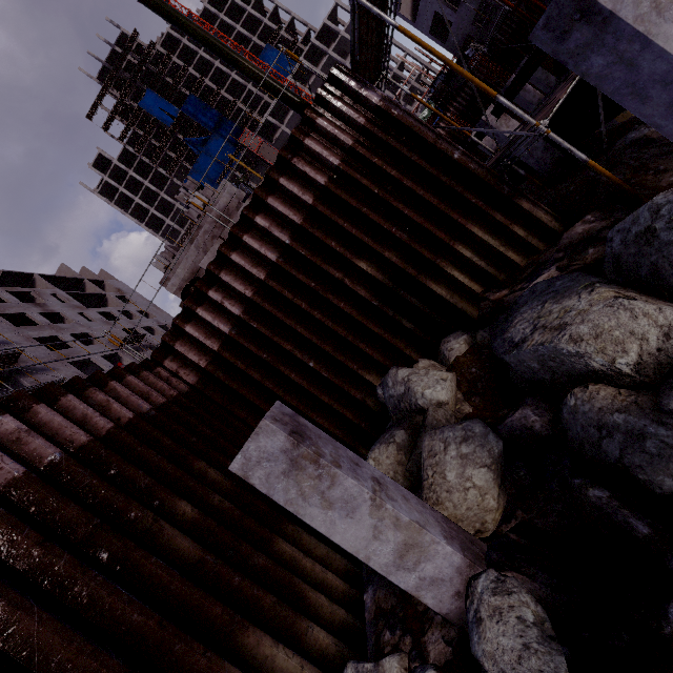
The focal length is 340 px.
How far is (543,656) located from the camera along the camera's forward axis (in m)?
2.31

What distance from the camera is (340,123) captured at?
24.3 ft

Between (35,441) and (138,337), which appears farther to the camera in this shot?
(138,337)

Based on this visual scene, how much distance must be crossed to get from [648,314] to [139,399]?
25.2 ft

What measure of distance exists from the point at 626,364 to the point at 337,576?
531cm

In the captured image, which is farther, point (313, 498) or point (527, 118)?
point (527, 118)

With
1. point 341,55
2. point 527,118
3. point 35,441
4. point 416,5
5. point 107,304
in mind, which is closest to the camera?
point 35,441

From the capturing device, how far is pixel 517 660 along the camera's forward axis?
234 centimetres

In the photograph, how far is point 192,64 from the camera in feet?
225

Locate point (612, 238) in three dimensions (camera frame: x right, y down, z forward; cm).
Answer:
(382, -136, 465)

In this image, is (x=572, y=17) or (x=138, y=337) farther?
(x=138, y=337)

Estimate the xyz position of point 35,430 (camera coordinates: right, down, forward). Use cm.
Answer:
(-417, 130, 465)

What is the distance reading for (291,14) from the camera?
218ft

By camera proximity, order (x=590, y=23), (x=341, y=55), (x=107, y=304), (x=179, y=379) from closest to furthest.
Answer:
(x=590, y=23), (x=179, y=379), (x=107, y=304), (x=341, y=55)

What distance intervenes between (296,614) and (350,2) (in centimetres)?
967

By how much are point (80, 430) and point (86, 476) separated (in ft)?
2.91

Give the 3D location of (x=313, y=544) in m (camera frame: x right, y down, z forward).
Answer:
(-0.39, 3.62, 5.87)

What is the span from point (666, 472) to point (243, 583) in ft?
15.7

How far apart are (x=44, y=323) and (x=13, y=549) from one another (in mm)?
41447

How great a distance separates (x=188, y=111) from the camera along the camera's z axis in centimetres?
6750

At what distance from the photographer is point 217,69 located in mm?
69250

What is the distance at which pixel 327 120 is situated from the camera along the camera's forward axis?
735 cm

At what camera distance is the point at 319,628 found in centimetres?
448
